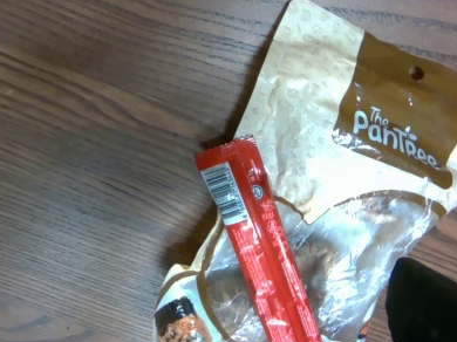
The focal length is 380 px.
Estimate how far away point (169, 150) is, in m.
0.219
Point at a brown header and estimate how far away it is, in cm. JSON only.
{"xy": [403, 107], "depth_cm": 19.3}
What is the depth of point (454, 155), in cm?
19.9
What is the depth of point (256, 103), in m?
0.201
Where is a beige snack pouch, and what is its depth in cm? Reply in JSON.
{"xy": [387, 138], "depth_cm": 19.2}
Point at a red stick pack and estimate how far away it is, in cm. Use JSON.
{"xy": [231, 166], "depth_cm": 20.2}
